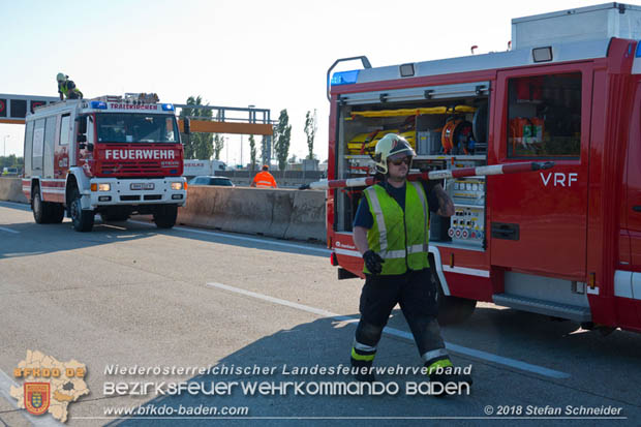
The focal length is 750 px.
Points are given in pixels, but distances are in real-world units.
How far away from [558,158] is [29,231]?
14.5 metres

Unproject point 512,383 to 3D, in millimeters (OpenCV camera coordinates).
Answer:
(1413, 1250, 5512)

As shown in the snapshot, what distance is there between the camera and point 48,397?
5336 mm

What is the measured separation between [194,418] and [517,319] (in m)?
4.03

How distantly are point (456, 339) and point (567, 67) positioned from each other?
101 inches

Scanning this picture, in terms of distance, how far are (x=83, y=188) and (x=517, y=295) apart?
40.8 feet

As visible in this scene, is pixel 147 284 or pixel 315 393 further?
pixel 147 284

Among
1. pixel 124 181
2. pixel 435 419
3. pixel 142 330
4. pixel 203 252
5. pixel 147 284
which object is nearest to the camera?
pixel 435 419

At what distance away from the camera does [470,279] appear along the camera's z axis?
6871 mm

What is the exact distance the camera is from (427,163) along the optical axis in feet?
24.8

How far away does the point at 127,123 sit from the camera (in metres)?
17.0

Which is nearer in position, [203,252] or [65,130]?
[203,252]

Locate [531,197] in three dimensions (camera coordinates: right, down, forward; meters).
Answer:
(1.78, -0.13, 6.28)

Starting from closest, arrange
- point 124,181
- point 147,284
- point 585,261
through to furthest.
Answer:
point 585,261
point 147,284
point 124,181

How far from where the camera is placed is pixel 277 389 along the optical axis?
540 centimetres

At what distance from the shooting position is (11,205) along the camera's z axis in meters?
29.8

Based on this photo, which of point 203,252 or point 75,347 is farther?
point 203,252

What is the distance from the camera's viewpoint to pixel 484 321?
769 cm

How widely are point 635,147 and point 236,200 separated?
1309 centimetres

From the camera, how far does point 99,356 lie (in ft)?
20.4

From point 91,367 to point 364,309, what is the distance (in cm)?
222

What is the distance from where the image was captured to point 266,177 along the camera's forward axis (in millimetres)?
23484

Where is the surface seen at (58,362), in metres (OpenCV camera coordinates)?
(-2.13, 1.21, 6.07)
